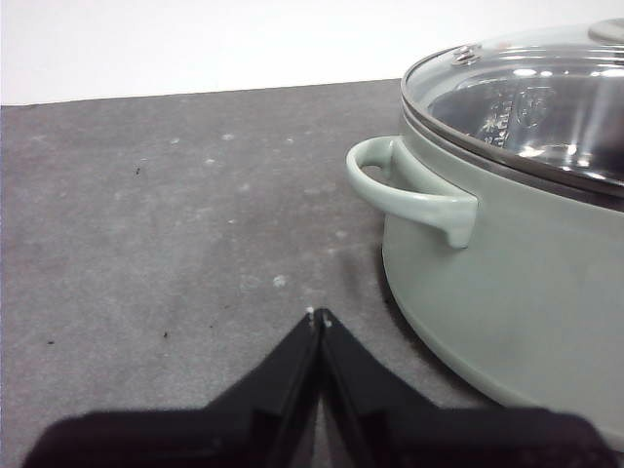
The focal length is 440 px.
- depth at point (158, 164): 0.505 m.
- point (550, 178)/point (70, 399) closer to camera: Point (550, 178).
- point (234, 349) z-depth: 0.278 m.
- sensor-to-point (426, 341) distance: 0.253 m.
- straight-line distance point (70, 399) to point (179, 114): 0.475 m.
- camera depth of point (179, 114): 0.641 m.
- Distance (point (550, 178), point (234, 349)): 0.203 m.
- depth at point (188, 220): 0.404 m.
